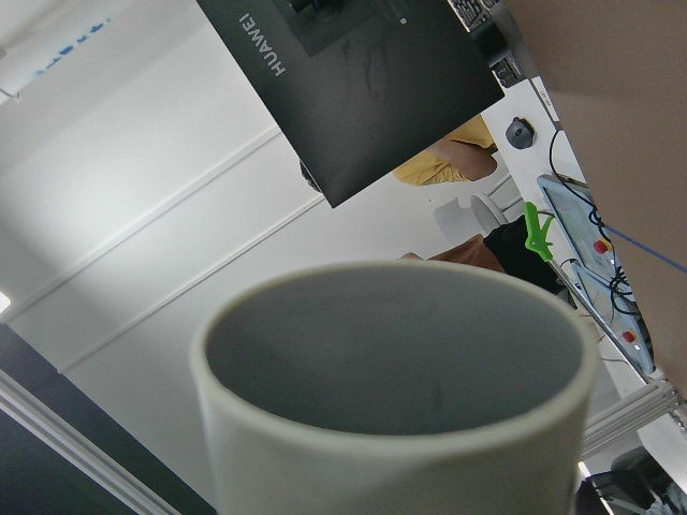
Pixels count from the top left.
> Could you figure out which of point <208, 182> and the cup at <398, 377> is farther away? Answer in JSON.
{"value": "point <208, 182>"}
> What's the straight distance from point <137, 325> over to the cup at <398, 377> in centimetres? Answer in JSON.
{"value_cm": 296}
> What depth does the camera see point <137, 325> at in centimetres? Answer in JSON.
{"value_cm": 283}
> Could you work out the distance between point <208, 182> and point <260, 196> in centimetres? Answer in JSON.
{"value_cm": 28}
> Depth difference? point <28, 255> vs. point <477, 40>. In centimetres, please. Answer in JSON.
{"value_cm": 179}
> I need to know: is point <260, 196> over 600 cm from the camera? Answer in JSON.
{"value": false}
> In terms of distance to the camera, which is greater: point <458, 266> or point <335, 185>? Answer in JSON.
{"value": "point <335, 185>"}
